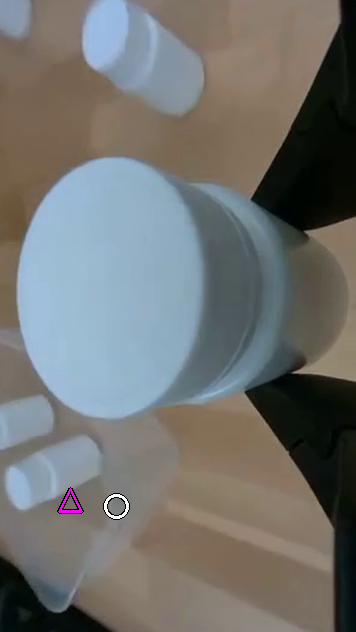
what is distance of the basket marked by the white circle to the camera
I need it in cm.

Close to 23.0 cm.

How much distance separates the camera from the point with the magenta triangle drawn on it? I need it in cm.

Estimated at 35.6 cm.

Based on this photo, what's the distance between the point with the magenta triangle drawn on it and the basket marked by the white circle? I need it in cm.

About 15.2 cm, straight-line.

